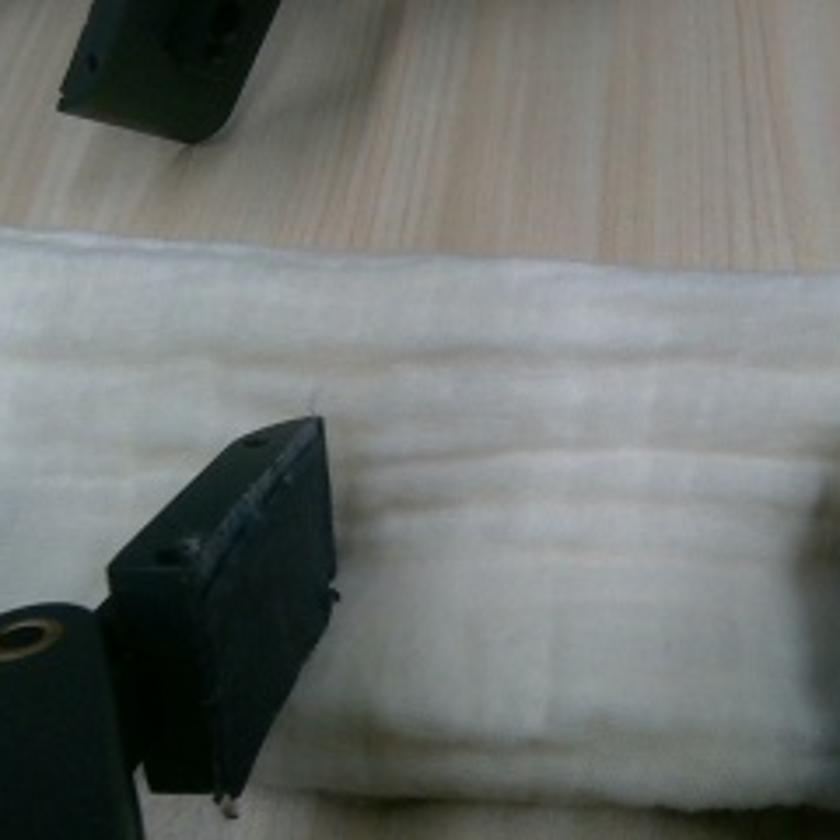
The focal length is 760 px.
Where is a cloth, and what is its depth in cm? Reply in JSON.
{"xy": [607, 638], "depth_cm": 10.5}
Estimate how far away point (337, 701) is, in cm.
10.1
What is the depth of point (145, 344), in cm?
12.4
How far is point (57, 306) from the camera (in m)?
0.127
